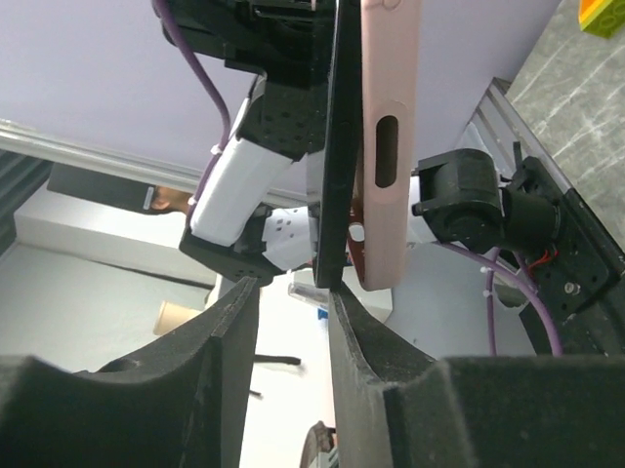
<question>How far away does the point at [83, 94] sit from the point where this was shot?</question>
<answer>Depth: 2.2 ft.</answer>
<question>What is the direct line distance between the point at [622, 202] and the point at [475, 100]?</question>
<answer>It comes to 1.1 ft.</answer>
<question>How far back from the lens is the point at [132, 264]?</question>
<answer>Approximately 11.2 ft.</answer>
